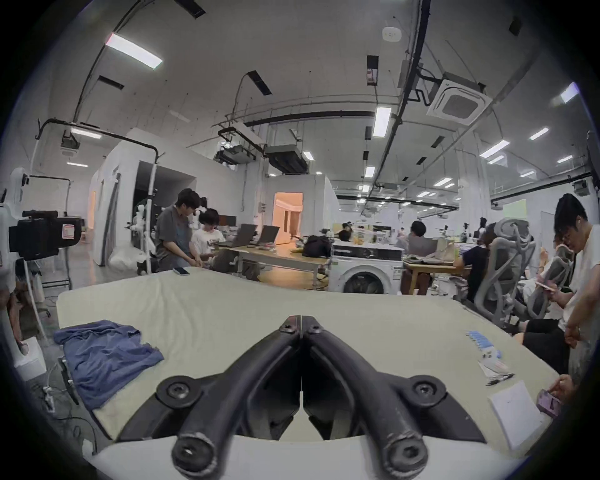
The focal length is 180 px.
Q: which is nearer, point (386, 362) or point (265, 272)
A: It's point (386, 362).
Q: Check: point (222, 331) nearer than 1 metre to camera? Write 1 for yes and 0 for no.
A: 1
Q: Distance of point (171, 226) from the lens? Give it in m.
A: I'd say 1.37 metres.
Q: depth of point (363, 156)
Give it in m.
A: Depth: 6.04 metres.
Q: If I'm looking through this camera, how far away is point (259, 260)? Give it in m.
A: It's 1.52 metres away.
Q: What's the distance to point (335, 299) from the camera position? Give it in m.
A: Its depth is about 0.93 metres.
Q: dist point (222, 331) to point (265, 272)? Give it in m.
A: It comes to 1.72 metres.
